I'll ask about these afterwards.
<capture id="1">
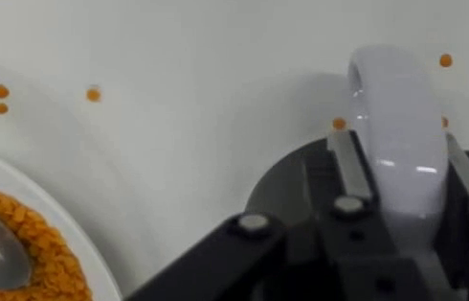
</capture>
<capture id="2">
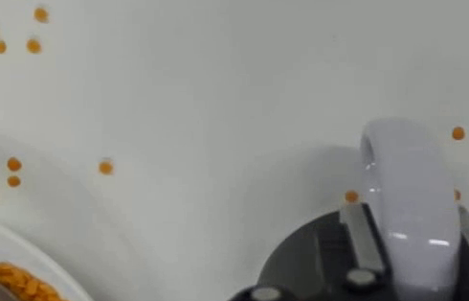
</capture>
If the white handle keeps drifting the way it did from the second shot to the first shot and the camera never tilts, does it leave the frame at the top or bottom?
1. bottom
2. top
2

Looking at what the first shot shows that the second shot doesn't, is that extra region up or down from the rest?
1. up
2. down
2

